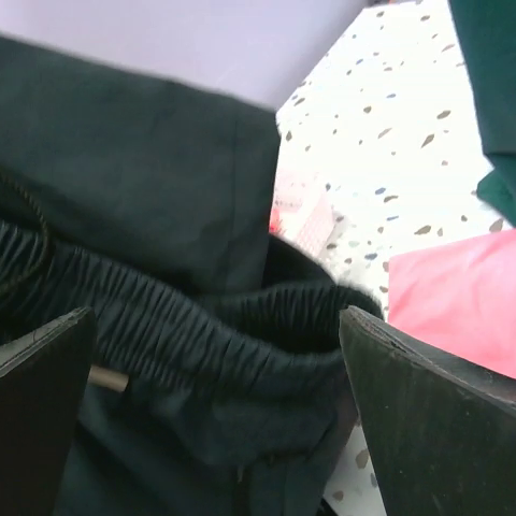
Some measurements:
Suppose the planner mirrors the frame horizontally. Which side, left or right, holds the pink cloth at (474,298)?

left

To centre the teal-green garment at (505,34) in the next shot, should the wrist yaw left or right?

right

